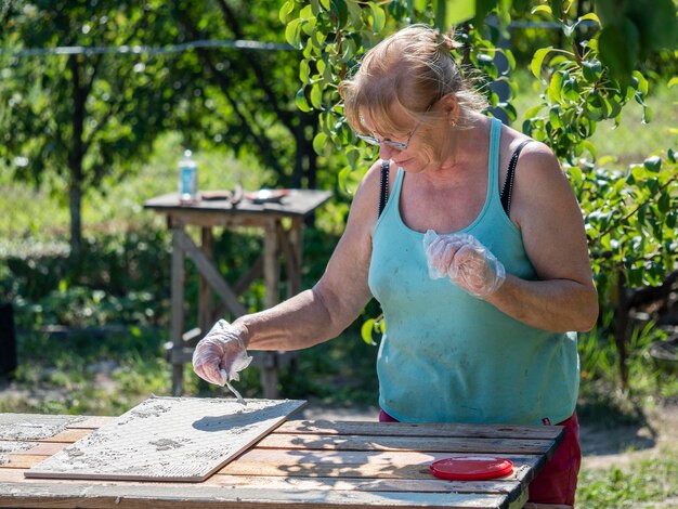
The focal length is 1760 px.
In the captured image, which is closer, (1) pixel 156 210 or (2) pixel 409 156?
(2) pixel 409 156

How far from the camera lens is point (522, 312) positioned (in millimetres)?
3581

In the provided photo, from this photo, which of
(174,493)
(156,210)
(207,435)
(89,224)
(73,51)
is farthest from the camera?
(89,224)

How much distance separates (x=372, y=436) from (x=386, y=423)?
17 cm

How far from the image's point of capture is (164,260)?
11885 mm

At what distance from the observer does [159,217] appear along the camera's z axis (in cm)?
1418

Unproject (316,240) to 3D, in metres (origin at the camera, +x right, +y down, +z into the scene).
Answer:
(-0.15, -0.09, 11.49)

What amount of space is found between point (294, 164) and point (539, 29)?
2313mm

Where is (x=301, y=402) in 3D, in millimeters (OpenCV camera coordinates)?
(-85, 338, 4023)

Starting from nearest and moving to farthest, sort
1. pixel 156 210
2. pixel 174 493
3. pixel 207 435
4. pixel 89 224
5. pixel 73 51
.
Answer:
1. pixel 174 493
2. pixel 207 435
3. pixel 156 210
4. pixel 73 51
5. pixel 89 224

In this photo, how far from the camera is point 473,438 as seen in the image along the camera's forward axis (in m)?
3.52

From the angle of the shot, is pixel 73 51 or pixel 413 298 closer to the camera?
pixel 413 298

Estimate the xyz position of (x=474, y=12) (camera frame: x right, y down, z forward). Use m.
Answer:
(0.17, -0.30, 2.16)

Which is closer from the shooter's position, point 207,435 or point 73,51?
point 207,435

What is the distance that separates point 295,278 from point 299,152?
8.47 ft

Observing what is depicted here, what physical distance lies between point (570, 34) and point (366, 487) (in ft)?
4.82

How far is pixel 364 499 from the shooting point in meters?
2.92

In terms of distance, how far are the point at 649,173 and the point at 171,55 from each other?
7.29 meters

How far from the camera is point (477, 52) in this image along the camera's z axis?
4.72 m

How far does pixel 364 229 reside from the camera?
4053mm

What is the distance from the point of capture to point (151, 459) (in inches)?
131

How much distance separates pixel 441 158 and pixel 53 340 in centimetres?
716

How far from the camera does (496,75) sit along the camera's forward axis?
4.69 meters
